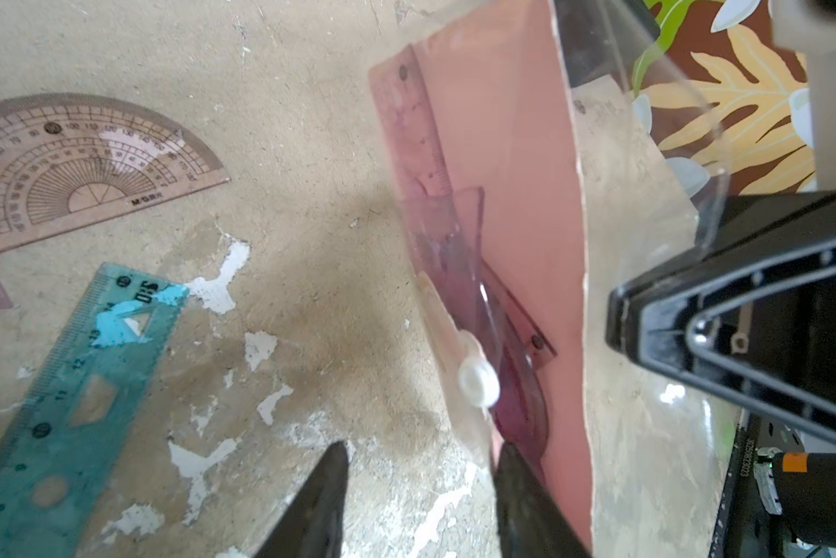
If something struck the protractor on its left as seen in the photo, would the protractor move toward the middle or the edge of the frame? the middle
From the wrist camera's view, which side of the protractor faces away from the gripper: right or left? left
